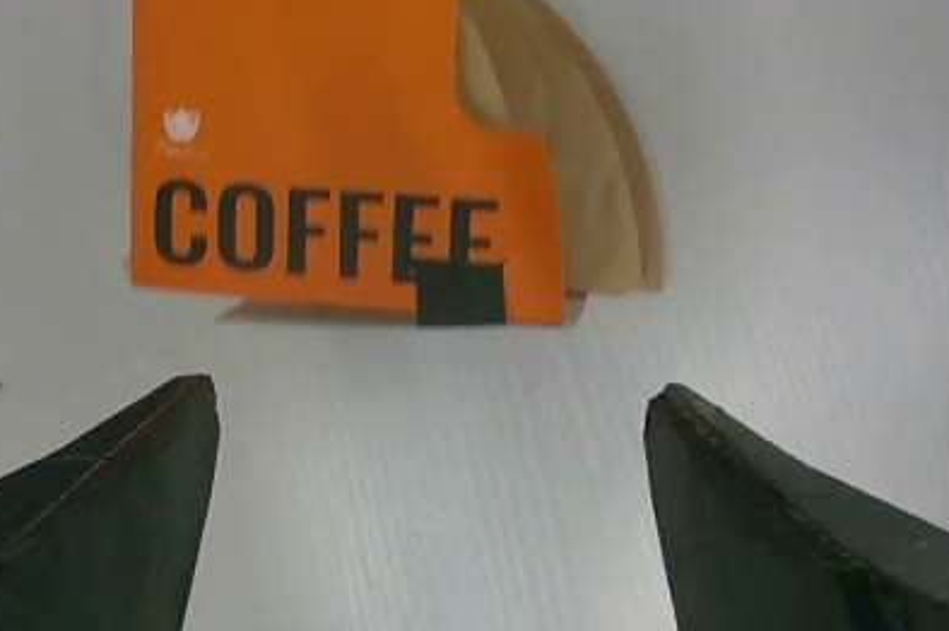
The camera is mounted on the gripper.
**Which is the shorter reach from the fingertips, the filters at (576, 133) or the orange sleeve?**
orange sleeve

